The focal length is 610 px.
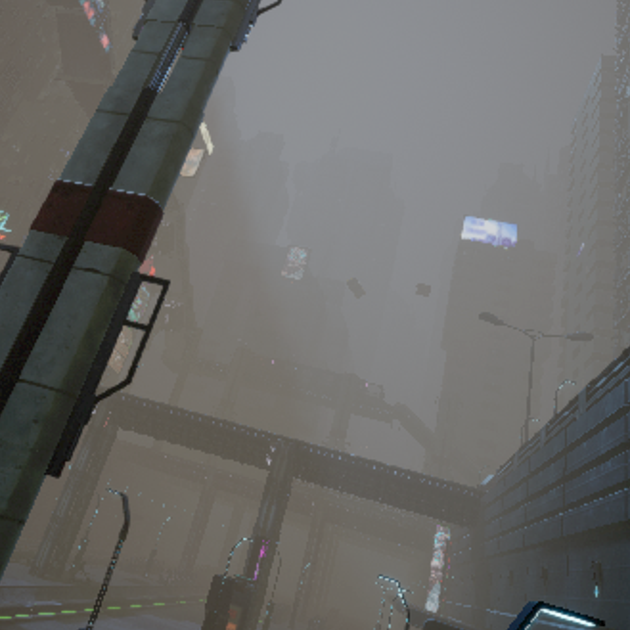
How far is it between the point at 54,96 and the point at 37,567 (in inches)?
2074

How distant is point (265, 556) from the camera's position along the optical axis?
132 ft

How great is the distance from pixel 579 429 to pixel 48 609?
31338 millimetres

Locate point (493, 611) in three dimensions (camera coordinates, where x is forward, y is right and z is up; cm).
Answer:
(3252, 821, -1339)

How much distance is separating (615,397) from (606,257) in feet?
219

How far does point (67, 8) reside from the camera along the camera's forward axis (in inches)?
1991

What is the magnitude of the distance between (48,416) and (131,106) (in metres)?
6.14

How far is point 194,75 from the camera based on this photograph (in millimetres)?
11966

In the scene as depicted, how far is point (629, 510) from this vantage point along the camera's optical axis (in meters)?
16.3

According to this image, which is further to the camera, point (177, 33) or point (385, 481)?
point (385, 481)

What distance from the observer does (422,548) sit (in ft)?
245

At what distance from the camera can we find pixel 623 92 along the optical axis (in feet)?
219

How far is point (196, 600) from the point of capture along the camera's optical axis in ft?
229

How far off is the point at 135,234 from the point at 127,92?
3.43 m

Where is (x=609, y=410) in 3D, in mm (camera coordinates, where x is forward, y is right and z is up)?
(18642, 8265, -2437)

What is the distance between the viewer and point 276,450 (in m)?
44.1

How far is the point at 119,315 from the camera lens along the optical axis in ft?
34.2

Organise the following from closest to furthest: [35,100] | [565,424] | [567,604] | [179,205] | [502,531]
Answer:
[567,604]
[565,424]
[502,531]
[35,100]
[179,205]

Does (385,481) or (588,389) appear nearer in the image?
(588,389)

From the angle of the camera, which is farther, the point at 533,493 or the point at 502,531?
the point at 502,531

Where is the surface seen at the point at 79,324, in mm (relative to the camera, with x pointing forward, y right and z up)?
(10077, -3902, -72)

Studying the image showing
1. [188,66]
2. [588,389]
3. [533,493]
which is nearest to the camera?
[188,66]

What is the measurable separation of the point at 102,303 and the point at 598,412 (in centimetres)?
1555
